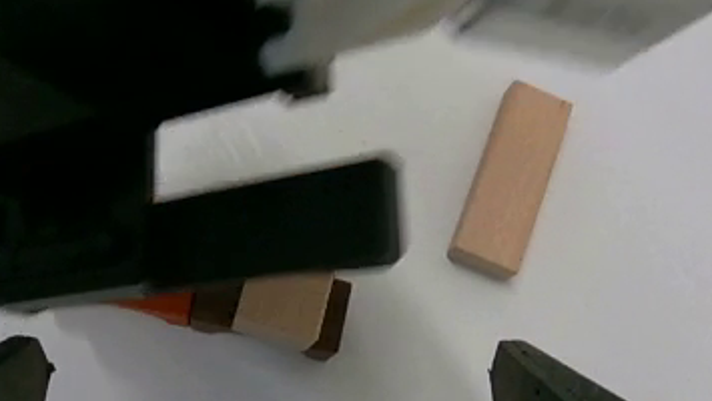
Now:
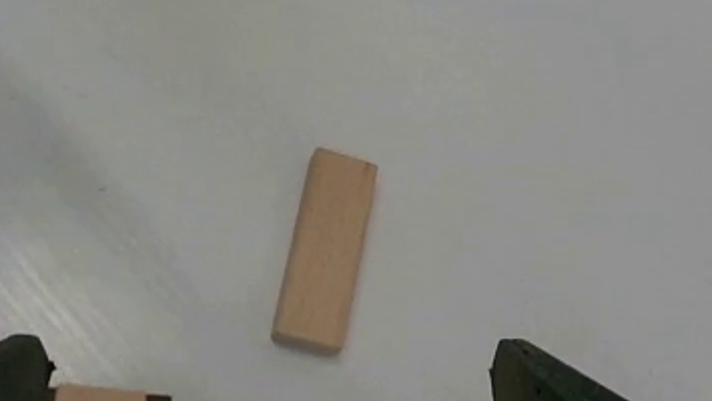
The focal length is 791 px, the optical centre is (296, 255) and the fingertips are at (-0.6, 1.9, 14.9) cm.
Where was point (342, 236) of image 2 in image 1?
[530, 165]
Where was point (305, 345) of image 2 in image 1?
[481, 265]
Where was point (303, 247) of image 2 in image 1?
[490, 171]
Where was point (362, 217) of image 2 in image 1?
[551, 151]
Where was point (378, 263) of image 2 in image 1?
[560, 200]
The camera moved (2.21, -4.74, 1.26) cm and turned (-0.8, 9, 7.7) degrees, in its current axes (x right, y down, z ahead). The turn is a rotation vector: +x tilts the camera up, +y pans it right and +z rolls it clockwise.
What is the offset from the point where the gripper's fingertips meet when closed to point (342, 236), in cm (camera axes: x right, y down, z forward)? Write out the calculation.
In image 1: (530, 165)
Lens distortion: small
With the camera's turn undone = (530, 165) rotated by (0.8, -9, -7.7) degrees = (386, 135)
Shift in y = 135 - 236 = -101 px
Pixels from centre = 135 - 255 = -120 px
Depth = (focal length · move down - pixels from centre · move ahead) / shift = (791 · (-4.74) - (-120) · 1.26) / (-101) = (-3749.34 - (-151.2)) / (-101) = -3598.14 / (-101) = 35.6 cm
Right of the camera = (x - centre x) · depth / focal length = (342 - 296) · 35.6 / 791 = 2.1 cm
Down from the camera = (y - centre y) · depth / focal length = (236 - 255) · 35.6 / 791 = -0.9 cm
Offset = (right, down, depth) - fingertips = (2.1, -0.9, 35.6) - (-0.6, 1.9, 14.9) = (2.7, -2.8, 20.7) cm
Between the fingers? no
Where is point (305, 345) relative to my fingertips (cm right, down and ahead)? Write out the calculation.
In image 1: (481, 265)
Lens distortion: small
With the camera's turn undone = (481, 265) rotated by (0.8, -9, -7.7) degrees = (353, 238)
Shift in y = 238 - 345 = -107 px
Pixels from centre = 238 - 255 = -17 px
Depth = (focal length · move down - pixels from centre · move ahead) / shift = (791 · (-4.74) - (-17) · 1.26) / (-107) = (-3749.34 - (-21.42)) / (-107) = -3727.92 / (-107) = 34.8 cm
Right of the camera = (x - centre x) · depth / focal length = (305 - 296) · 34.8 / 791 = 0.4 cm
Down from the camera = (y - centre y) · depth / focal length = (345 - 255) · 34.8 / 791 = 4.0 cm
Offset = (right, down, depth) - fingertips = (0.4, 4.0, 34.8) - (-0.6, 1.9, 14.9) = (1.0, 2.1, 19.9) cm
Between the fingers? no
